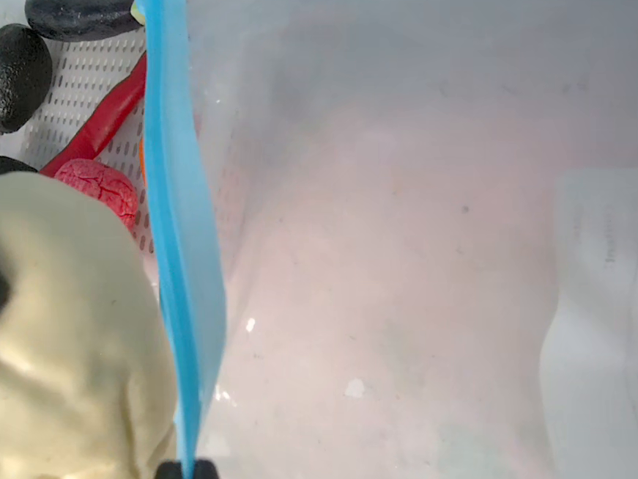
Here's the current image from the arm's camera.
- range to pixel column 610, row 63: 10.5 in.
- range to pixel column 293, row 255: 12.3 in.
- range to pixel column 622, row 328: 10.1 in.
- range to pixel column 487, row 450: 10.6 in.
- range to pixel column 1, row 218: 3.3 in.
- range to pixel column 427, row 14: 11.7 in.
